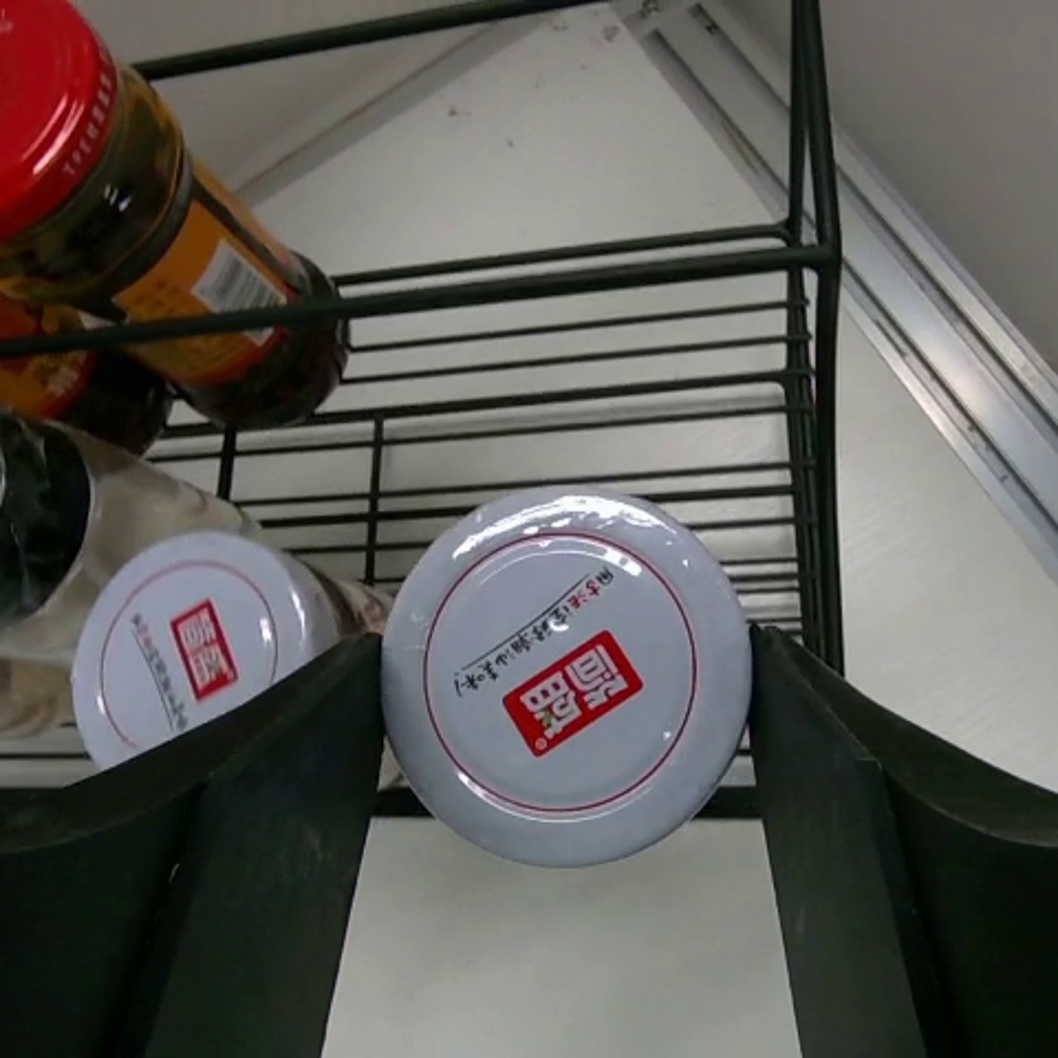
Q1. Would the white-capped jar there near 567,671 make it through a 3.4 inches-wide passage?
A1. yes

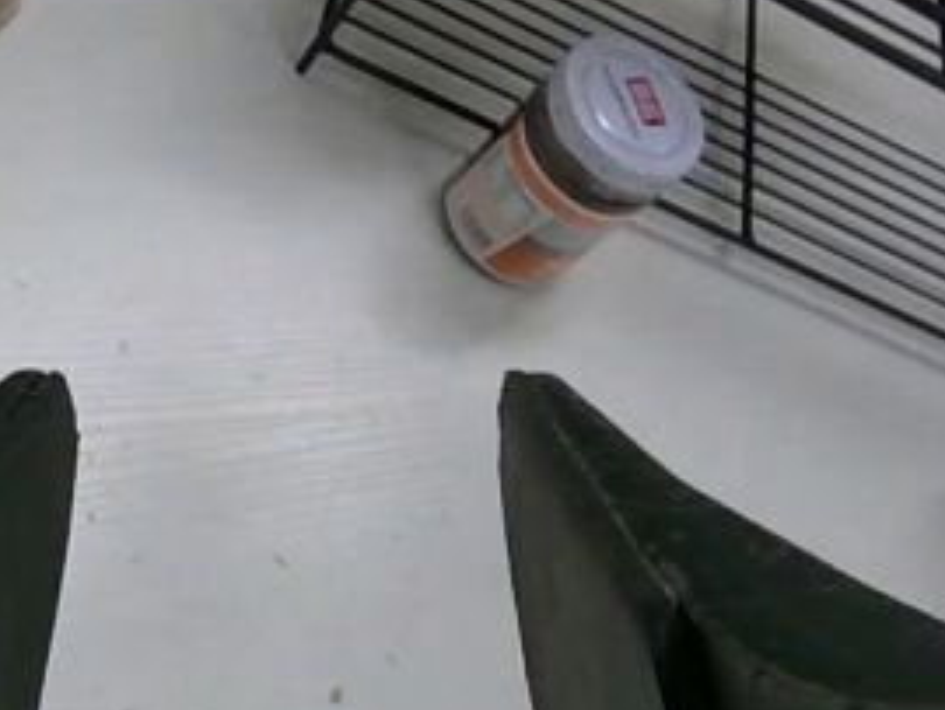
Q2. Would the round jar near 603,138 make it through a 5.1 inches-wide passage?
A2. yes

